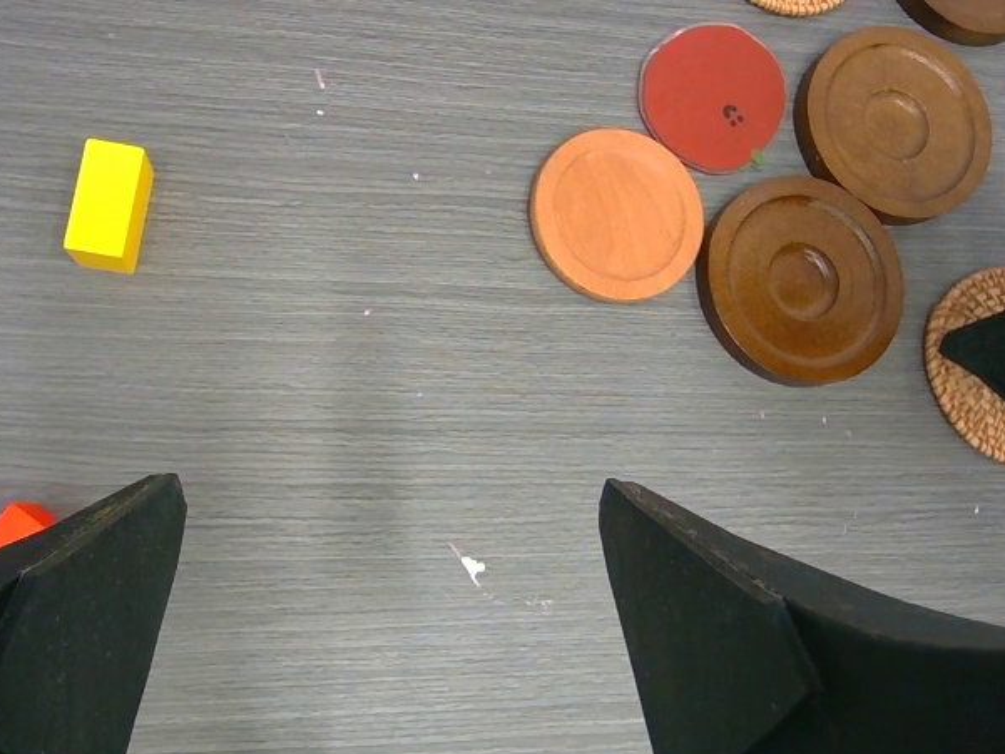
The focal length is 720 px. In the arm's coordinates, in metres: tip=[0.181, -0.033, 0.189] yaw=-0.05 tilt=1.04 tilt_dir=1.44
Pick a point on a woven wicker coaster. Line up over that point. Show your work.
Woven wicker coaster: at (990, 291)
Where the gripper would land: (340, 506)
Gap right in the image ≈ 0.347 m
Gap up in the image ≈ 0.114 m
Image right, in the arm's axes = (cos(yaw), sin(yaw)) = (cos(-0.05), sin(-0.05)) = (0.999, -0.050)
Image up, in the arm's axes = (-sin(yaw), cos(yaw)) = (0.050, 0.999)
Move = gap right × image right + gap up × image up = 0.347 × (0.999, -0.050) + 0.114 × (0.050, 0.999) = (0.352, 0.097) m
Goal = tip + move = (0.181, -0.033) + (0.352, 0.097) = (0.533, 0.064) m
Distance to move = √(0.352² + 0.097²) = 0.365 m
Lined up already (within 0.02 m)? 0.365 ≥ 0.02, so no
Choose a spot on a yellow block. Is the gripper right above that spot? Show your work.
Yellow block: at (114, 174)
Where the gripper would land: (340, 506)
Gap right in the image ≈ -0.100 m
Gap up in the image ≈ 0.140 m
Image right, in the arm's axes = (cos(yaw), sin(yaw)) = (cos(-0.05), sin(-0.05)) = (0.999, -0.050)
Image up, in the arm's axes = (-sin(yaw), cos(yaw)) = (0.050, 0.999)
Move = gap right × image right + gap up × image up = -0.100 × (0.999, -0.050) + 0.140 × (0.050, 0.999) = (-0.093, 0.145) m
Goal = tip + move = (0.181, -0.033) + (-0.093, 0.145) = (0.088, 0.112) m
Distance to move = √((-0.093)² + 0.145²) = 0.172 m
Lined up (within 0.02 m)? 0.172 ≥ 0.02, so no
